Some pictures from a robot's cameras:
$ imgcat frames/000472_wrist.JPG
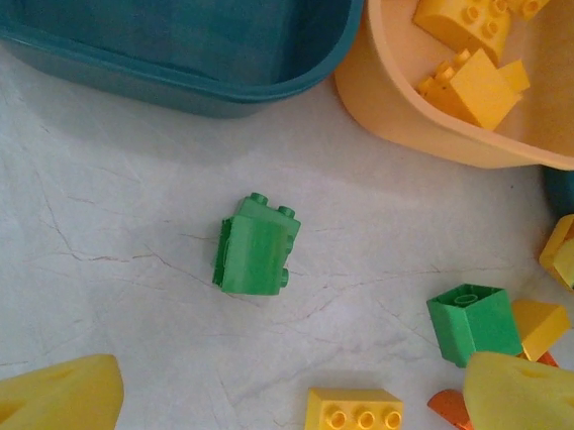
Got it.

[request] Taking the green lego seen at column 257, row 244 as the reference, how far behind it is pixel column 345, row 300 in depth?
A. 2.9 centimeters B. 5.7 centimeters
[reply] B
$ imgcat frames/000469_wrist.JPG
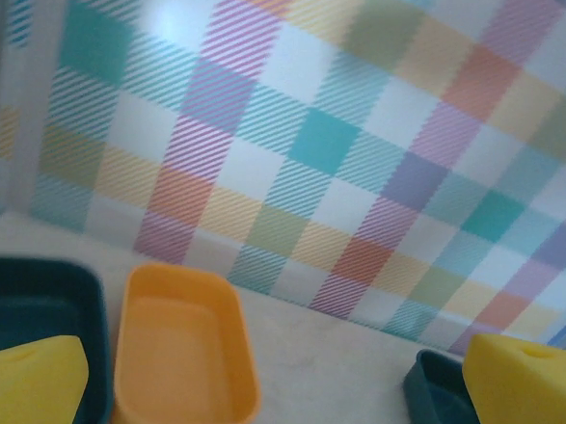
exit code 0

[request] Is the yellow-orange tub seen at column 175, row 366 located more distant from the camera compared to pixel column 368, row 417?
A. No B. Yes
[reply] A
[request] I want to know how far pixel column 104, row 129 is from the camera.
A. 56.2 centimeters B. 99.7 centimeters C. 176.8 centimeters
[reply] A
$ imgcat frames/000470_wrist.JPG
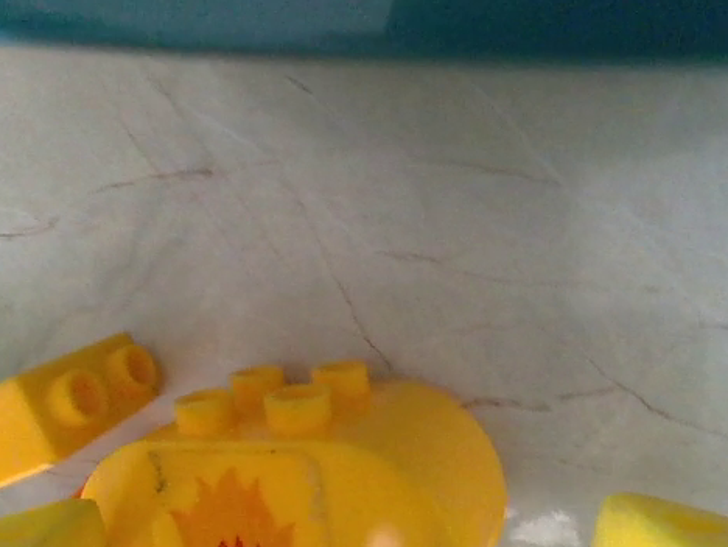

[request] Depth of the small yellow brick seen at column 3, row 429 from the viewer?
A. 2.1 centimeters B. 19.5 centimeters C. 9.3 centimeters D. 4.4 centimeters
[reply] C
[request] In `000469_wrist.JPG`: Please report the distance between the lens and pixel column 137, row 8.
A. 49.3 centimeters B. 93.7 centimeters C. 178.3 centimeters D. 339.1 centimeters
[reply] A
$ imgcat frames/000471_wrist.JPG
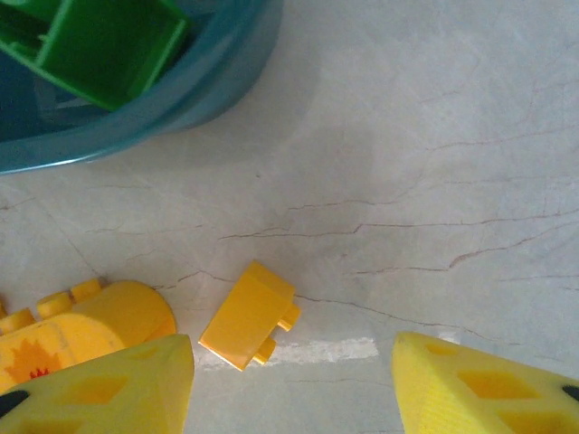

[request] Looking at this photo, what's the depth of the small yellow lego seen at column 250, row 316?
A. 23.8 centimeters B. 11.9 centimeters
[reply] B
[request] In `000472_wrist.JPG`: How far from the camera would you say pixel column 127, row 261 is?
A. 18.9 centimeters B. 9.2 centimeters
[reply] A
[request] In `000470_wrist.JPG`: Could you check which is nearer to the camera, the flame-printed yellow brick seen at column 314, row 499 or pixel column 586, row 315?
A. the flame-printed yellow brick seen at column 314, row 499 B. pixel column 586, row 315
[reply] A
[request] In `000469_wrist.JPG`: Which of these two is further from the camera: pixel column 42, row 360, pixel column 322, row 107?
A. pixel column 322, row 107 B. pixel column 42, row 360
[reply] A
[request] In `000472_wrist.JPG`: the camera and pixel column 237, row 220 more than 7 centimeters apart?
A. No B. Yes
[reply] B
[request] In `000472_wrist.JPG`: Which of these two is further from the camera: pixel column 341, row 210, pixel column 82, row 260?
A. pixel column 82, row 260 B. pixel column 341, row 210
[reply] B
